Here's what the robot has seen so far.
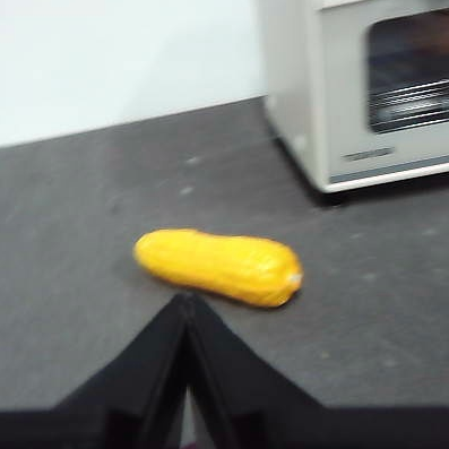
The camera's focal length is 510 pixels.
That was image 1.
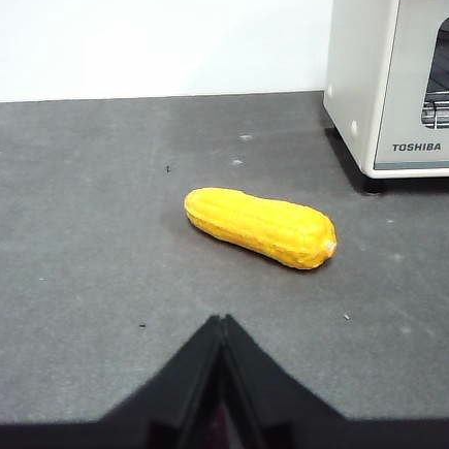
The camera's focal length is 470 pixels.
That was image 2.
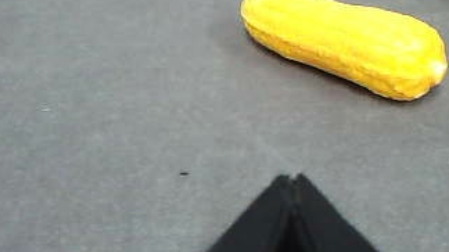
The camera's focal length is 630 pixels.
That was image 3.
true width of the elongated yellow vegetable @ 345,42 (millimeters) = 41
